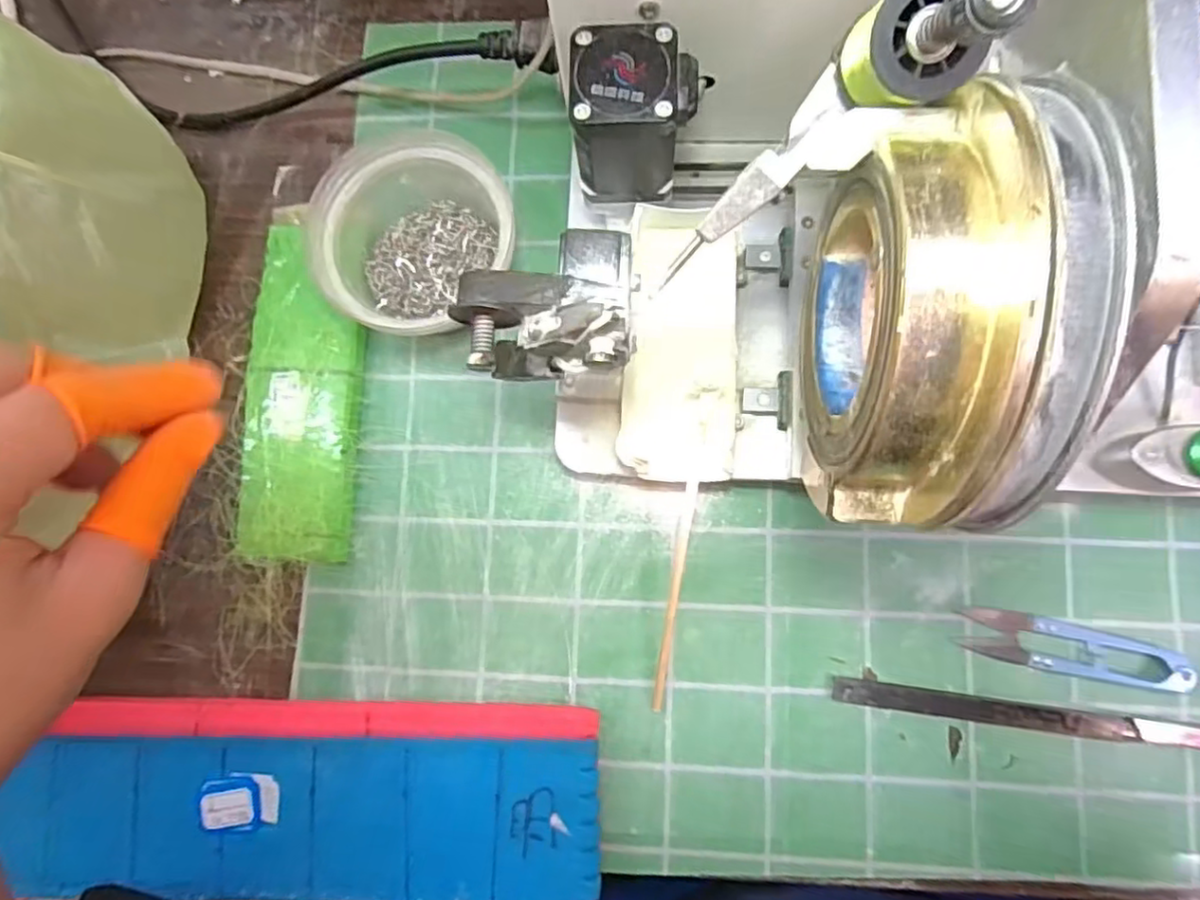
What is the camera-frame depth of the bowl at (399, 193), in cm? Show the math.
Opposite edges: (305, 230), (514, 230)
Real size across the view ≈ 10.9 cm
Apparent size = 514 - 305 = 209 px
Focal length ≈ 650 px
Distance from the camera = focal length · real size / apparent size = 650 · 10.9 / 209 = 33.9 cm
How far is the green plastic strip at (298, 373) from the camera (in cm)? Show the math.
Opposite edges: (298, 224), (275, 561)
Real size across the view ≈ 18.4 cm
Apparent size = √((298 - 275)² + (561 - 224)²) = 338 px
Distance from the camera = focal length · real size / apparent size = 650 · 18.4 / 338 = 35.4 cm
